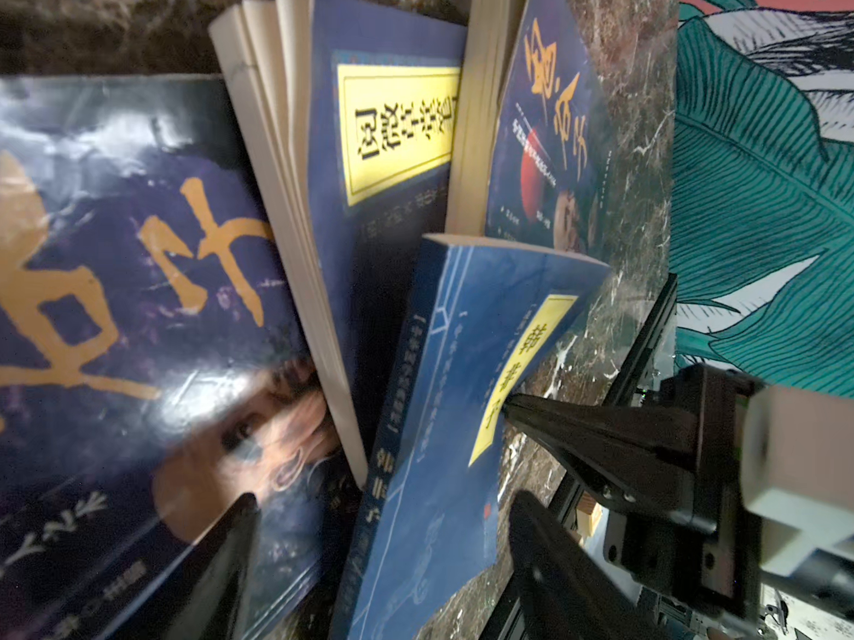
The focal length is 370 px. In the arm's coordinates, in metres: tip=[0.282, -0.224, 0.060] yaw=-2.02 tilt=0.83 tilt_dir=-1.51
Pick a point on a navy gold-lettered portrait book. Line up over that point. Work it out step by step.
Navy gold-lettered portrait book: at (37, 324)
Spot straight below the gripper: (306, 463)
Offset right in the image ≈ -0.060 m
Offset up in the image ≈ 0.050 m
Image right, in the arm's axes = (cos(yaw), sin(yaw)) = (cos(-2.02), sin(-2.02)) = (-0.434, -0.901)
Image up, in the arm's axes = (-sin(yaw), cos(yaw)) = (0.901, -0.434)
Move = offset right × image right + offset up × image up = -0.060 × (-0.434, -0.901) + 0.050 × (0.901, -0.434) = (0.071, 0.032) m
Target = tip + move = (0.282, -0.224) + (0.071, 0.032) = (0.353, -0.192) m
Distance to move = √(0.071² + 0.032²) = 0.078 m
Lined up already (within 0.02 m)? 0.078 ≥ 0.02, so no
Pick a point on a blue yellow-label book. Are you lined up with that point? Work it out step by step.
Blue yellow-label book: at (446, 382)
Spot straight below the gripper: (306, 463)
Offset right in the image ≈ 0.028 m
Offset up in the image ≈ 0.027 m
Image right, in the arm's axes = (cos(yaw), sin(yaw)) = (cos(-2.02), sin(-2.02)) = (-0.434, -0.901)
Image up, in the arm's axes = (-sin(yaw), cos(yaw)) = (0.901, -0.434)
Move = offset right × image right + offset up × image up = 0.028 × (-0.434, -0.901) + 0.027 × (0.901, -0.434) = (0.012, -0.037) m
Target = tip + move = (0.282, -0.224) + (0.012, -0.037) = (0.294, -0.261) m
Distance to move = √(0.012² + (-0.037)²) = 0.039 m
Lined up (within 0.02 m)? 0.039 ≥ 0.02, so no
